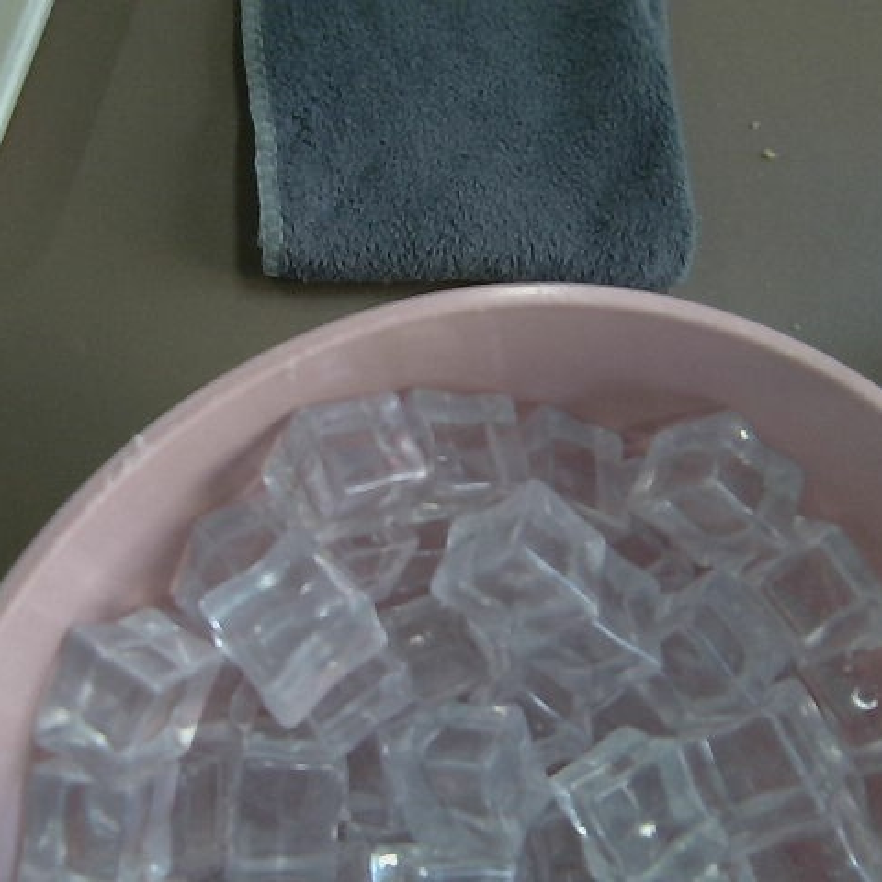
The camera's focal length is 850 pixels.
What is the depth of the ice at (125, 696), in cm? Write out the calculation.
Actual size ≈ 3.0 cm
Opposite edges: (97, 772), (158, 610)
Size in pixels = √((158 − 97)² + (772 − 610)²) = 173 px
Depth = focal length × actual size / size in pixels = 850 × 3.0 / 173 = 14.7 cm
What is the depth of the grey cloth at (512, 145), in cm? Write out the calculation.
Actual size ≈ 11.9 cm
Opposite edges: (256, 145), (680, 145)
Size in pixels = 680 − 256 = 424 px
Depth = focal length × actual size / size in pixels = 850 × 11.9 / 424 = 23.9 cm
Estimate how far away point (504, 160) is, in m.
0.238
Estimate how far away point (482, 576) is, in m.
0.169
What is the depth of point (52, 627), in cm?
13.9
